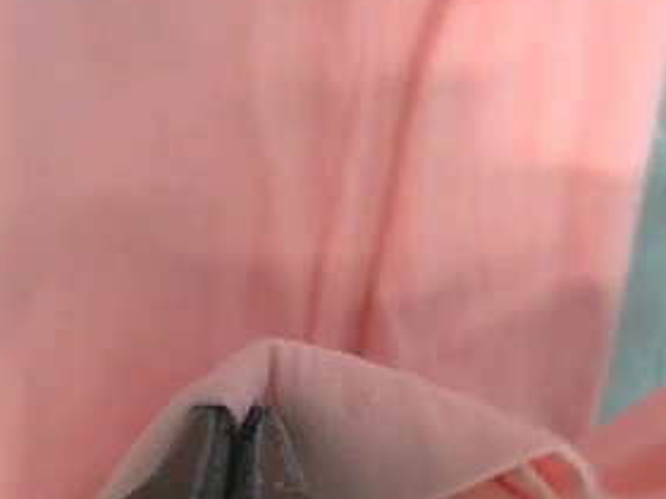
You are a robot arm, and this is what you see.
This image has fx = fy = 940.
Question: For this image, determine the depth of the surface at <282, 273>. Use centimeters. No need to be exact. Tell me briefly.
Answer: Maybe 25cm.

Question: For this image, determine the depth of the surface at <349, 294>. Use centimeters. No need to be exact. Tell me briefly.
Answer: Maybe 26cm.

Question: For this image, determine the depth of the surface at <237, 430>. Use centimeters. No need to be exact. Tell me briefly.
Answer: Maybe 13cm.

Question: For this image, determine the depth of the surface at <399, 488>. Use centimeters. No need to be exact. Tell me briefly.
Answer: Maybe 18cm.

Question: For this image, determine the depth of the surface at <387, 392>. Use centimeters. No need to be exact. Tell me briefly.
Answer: Maybe 17cm.

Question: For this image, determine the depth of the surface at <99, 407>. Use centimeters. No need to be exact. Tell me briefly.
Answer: Maybe 23cm.

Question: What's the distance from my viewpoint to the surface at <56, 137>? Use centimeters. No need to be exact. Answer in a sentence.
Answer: I'd say 21cm.

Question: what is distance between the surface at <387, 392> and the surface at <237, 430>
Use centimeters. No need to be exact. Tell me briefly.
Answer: About 4cm.

